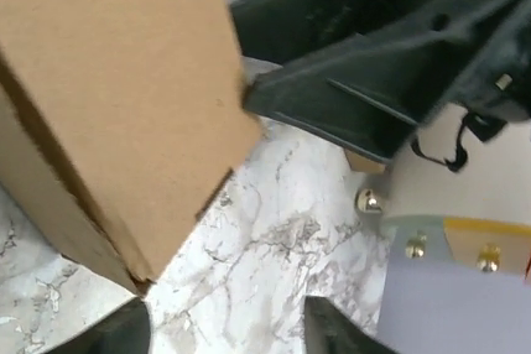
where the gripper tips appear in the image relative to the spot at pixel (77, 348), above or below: above
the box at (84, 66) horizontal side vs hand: left
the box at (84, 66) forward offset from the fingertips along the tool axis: 3.8 cm
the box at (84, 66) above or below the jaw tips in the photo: above
